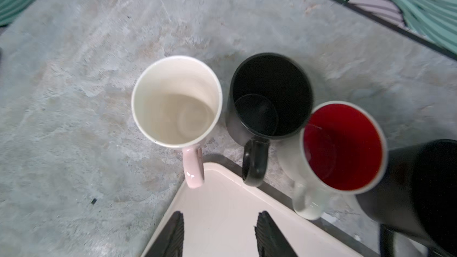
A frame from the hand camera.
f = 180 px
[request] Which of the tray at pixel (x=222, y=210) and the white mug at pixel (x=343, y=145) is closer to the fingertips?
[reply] the tray
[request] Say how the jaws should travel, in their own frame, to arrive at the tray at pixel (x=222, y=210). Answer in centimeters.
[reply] 0.6 centimetres right, 11.7 centimetres down, 9.6 centimetres forward
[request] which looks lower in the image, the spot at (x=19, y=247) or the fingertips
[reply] the spot at (x=19, y=247)
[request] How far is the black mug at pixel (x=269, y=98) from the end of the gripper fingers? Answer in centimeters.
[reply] 19.6 centimetres
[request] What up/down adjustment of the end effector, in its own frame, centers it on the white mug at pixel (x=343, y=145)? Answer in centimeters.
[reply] 4.8 centimetres down
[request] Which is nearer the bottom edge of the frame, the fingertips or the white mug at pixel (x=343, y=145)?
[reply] the fingertips
